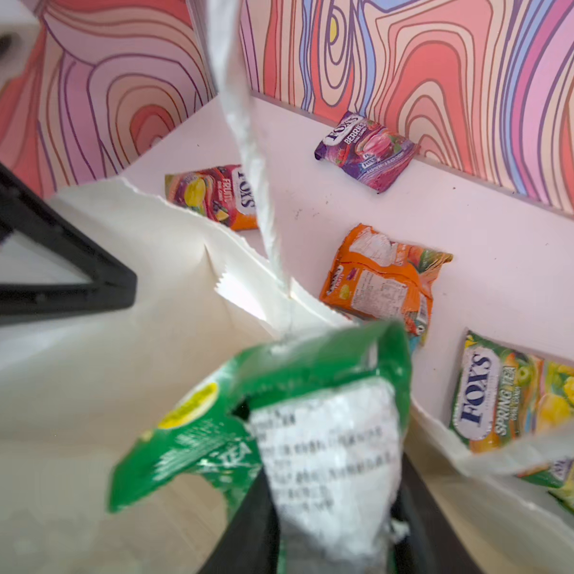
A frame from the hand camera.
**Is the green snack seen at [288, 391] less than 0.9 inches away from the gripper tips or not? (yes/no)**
No.

